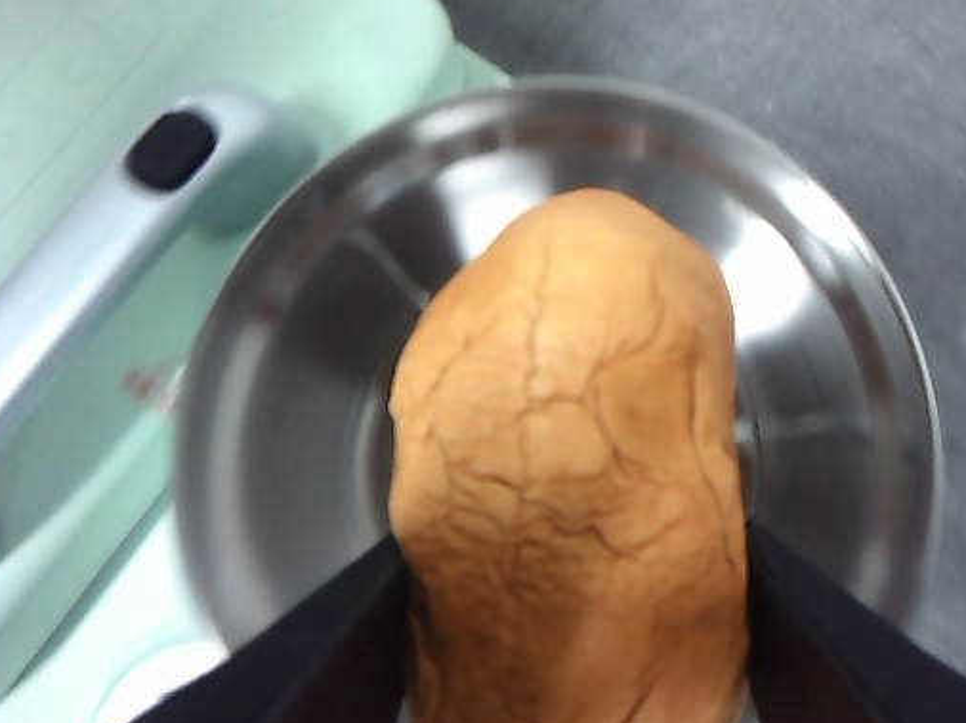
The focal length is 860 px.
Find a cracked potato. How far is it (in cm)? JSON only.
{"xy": [571, 500], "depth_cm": 10.3}
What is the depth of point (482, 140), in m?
0.191
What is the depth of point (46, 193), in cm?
23.7
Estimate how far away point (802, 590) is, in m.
0.099
